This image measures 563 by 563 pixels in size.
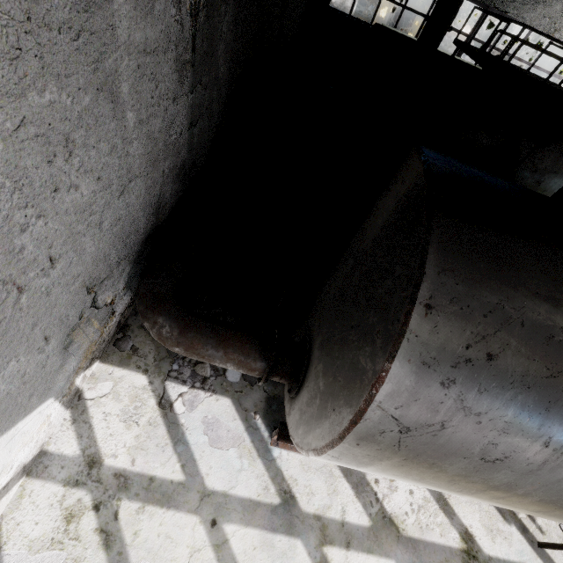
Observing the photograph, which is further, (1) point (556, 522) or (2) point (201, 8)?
(1) point (556, 522)

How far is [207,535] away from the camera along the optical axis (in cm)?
331

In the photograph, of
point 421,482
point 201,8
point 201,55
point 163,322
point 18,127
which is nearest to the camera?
point 18,127

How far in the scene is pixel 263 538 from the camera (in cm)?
343

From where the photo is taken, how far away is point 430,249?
184cm

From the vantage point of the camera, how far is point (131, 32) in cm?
256

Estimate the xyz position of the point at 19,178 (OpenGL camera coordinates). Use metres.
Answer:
(-1.80, 0.71, -1.94)

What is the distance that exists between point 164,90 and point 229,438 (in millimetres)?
4642

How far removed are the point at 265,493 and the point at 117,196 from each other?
413 centimetres

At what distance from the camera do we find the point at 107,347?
4.24 m

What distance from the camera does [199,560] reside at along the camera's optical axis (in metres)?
3.17

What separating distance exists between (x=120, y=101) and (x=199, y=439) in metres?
4.09

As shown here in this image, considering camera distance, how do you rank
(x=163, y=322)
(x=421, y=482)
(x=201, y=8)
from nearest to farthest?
(x=421, y=482) < (x=163, y=322) < (x=201, y=8)

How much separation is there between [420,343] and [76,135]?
3079mm

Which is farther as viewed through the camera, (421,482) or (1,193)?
(421,482)

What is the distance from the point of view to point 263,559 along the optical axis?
3324 millimetres

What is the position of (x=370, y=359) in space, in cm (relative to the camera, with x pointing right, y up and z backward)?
(66, -57, -207)

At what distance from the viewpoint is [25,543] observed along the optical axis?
2891mm

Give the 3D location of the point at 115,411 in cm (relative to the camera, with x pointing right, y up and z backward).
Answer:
(-223, -175, -379)

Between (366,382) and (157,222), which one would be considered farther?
(157,222)

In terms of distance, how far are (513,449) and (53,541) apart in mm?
4442

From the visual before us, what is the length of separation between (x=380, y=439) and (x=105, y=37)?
3818mm

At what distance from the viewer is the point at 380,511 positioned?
3.96m
